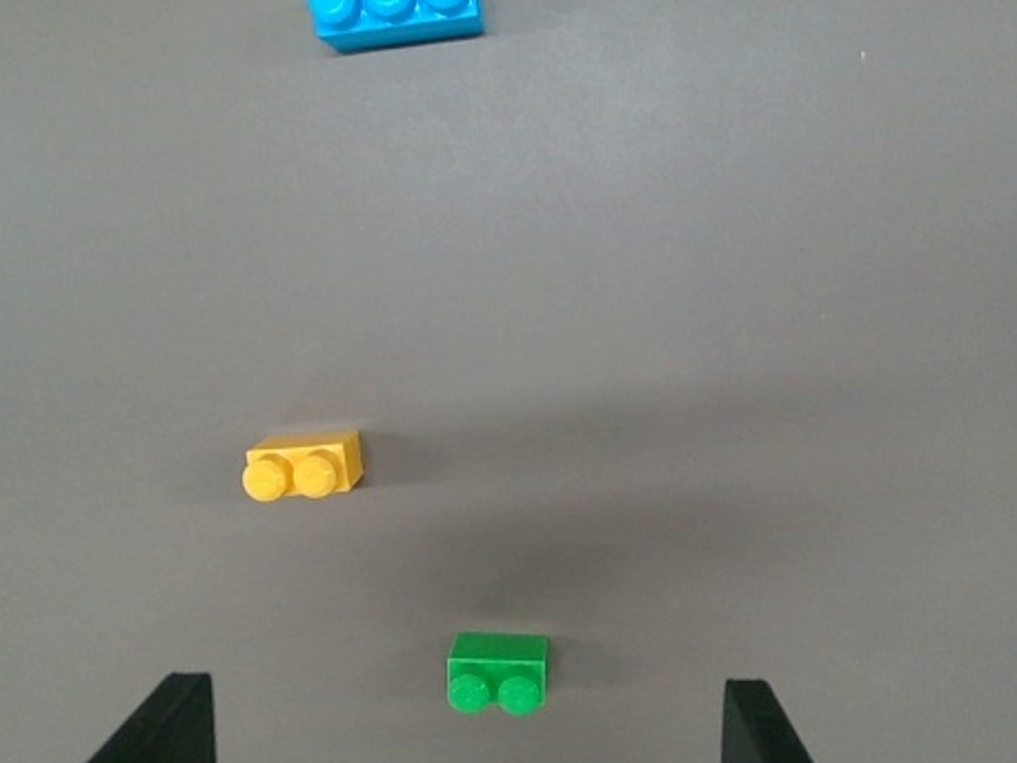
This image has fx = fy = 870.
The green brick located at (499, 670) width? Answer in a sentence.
The green brick located at (499, 670) measures 62 millimeters across.
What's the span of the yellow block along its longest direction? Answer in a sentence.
End to end, the yellow block spans about 71 millimeters.
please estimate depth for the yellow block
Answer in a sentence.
Along the camera's viewing axis, the yellow block is 529 millimeters out.
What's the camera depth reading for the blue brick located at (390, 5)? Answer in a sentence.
The blue brick located at (390, 5) sits 477 millimeters from the camera.
